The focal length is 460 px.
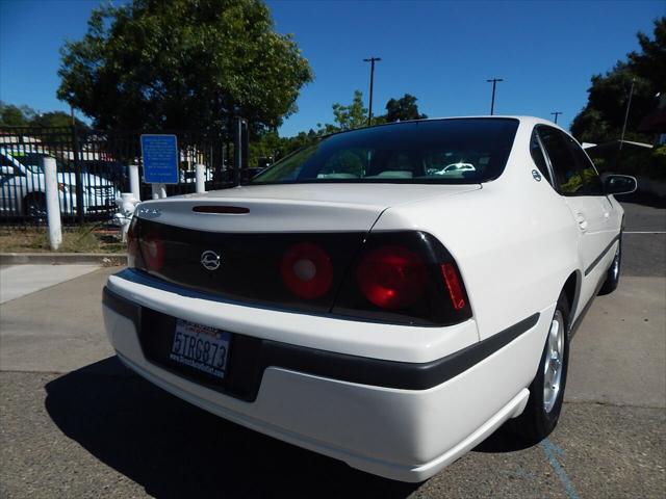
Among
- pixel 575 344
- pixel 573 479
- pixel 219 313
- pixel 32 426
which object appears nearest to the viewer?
pixel 219 313

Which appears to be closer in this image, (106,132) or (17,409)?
(17,409)

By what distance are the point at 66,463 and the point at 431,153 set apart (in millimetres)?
2268

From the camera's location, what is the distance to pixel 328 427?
1.41 m

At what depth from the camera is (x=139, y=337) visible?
194cm

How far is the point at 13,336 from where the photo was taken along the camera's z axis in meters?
3.65

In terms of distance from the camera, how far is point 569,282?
7.66ft

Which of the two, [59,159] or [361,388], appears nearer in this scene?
[361,388]

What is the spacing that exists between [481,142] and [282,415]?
1.59 meters

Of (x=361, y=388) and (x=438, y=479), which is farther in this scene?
(x=438, y=479)

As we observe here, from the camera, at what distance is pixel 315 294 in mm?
1525

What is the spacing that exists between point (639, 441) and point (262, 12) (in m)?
18.5

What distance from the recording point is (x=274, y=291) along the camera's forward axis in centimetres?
160

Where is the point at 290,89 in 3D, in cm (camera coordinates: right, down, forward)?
(-168, -637, 1852)

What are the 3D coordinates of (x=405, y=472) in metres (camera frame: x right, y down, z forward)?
(0.22, 0.67, 1.39)

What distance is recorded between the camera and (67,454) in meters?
2.13

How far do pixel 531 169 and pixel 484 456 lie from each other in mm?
1327

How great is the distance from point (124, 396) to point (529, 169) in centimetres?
250

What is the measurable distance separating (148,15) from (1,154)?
8.89 m

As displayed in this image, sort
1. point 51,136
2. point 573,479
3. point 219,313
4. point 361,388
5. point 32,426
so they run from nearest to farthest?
point 361,388, point 219,313, point 573,479, point 32,426, point 51,136

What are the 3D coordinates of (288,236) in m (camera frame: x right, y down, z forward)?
(-0.15, -0.04, 1.59)

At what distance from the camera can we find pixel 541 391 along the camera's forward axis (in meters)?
1.98

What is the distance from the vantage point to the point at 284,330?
147cm
